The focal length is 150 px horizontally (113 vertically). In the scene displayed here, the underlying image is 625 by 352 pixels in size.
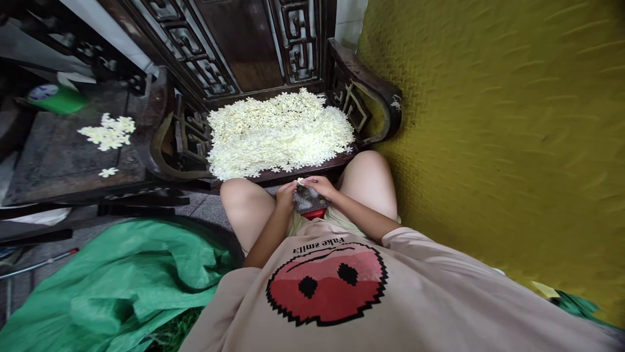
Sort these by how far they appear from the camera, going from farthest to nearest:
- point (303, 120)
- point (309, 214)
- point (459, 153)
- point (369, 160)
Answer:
point (303, 120)
point (309, 214)
point (369, 160)
point (459, 153)

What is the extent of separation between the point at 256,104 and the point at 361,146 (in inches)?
19.31

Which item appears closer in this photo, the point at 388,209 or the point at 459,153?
the point at 459,153

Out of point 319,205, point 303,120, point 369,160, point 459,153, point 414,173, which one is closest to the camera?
point 459,153

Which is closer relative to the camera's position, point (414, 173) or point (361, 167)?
point (414, 173)

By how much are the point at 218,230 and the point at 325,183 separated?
2.489 feet

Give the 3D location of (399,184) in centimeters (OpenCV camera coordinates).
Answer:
(28.4, 3.2, 47.8)

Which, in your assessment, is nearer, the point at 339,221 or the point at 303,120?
the point at 339,221

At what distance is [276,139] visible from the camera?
0.507 metres

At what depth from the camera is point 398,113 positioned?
1.179 feet

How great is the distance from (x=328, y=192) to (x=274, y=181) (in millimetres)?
576

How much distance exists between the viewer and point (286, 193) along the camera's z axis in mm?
433

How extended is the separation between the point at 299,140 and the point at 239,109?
13.30 inches

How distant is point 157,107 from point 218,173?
285mm

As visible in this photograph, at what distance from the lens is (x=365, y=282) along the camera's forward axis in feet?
0.621

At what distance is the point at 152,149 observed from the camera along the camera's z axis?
13.65 inches

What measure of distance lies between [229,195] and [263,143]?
233 millimetres

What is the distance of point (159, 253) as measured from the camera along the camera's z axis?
1.742 feet

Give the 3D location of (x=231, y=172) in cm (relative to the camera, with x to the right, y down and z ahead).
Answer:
(-26.9, -1.8, 54.1)

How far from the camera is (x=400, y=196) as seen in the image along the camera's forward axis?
19.58 inches

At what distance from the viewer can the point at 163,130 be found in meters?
0.389

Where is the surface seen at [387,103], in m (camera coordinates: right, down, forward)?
(0.187, -0.228, 0.363)

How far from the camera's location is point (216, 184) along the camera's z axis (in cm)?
56.5
